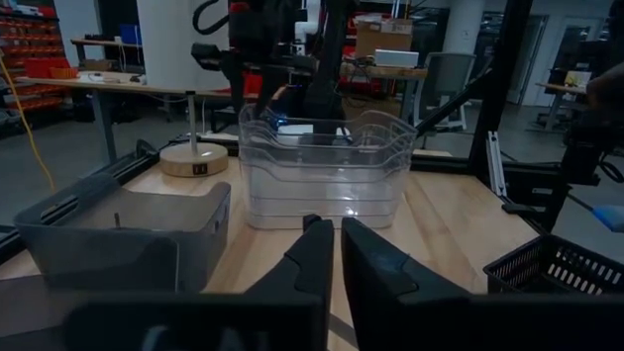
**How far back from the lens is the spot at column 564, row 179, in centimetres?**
about 75.7 centimetres

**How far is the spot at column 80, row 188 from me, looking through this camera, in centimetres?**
about 42.0 centimetres

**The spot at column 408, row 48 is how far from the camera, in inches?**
about 87.8 inches

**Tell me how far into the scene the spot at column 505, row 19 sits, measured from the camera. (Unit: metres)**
about 0.643 metres

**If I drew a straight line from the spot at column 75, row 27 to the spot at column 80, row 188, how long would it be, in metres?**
about 4.393 metres

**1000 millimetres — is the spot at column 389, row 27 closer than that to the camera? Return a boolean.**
false

